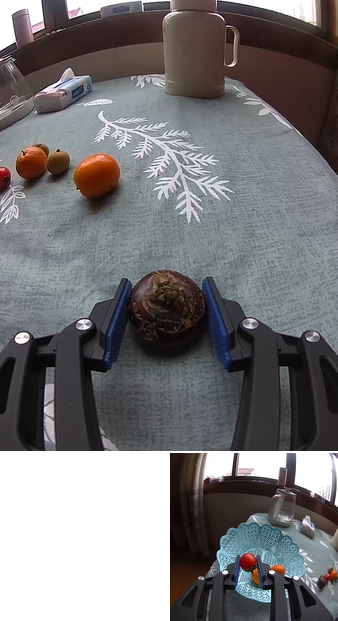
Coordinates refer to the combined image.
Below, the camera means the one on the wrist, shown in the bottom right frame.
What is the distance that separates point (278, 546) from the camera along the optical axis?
24.7 cm

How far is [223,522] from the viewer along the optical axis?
2.576ft

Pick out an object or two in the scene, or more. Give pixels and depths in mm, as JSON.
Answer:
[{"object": "basket", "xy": [261, 535], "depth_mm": 257}]

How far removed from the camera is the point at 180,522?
29.89 inches

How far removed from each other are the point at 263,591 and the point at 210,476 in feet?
3.59

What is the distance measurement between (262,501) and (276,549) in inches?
18.38

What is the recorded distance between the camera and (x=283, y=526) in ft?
1.35

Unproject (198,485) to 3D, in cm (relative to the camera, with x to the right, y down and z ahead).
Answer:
(-50.7, -48.7, 48.9)

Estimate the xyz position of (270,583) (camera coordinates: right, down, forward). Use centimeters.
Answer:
(1.6, 4.3, 6.5)

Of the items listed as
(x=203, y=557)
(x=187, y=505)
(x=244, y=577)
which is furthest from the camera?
(x=203, y=557)

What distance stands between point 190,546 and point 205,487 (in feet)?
2.61

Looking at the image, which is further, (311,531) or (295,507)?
(295,507)

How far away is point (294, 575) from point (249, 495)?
0.62 m

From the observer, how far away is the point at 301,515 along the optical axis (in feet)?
1.85

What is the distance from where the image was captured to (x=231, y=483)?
552 mm

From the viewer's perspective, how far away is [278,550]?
0.24m

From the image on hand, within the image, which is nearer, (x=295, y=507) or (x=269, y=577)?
(x=269, y=577)

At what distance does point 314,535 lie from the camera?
403 millimetres
